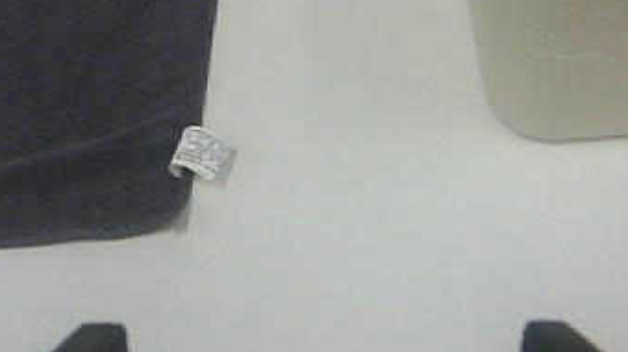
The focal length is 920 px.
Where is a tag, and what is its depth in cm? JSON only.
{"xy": [202, 154], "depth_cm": 47.6}
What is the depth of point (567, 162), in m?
0.462
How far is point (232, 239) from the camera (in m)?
0.449
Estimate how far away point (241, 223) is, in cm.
45.5
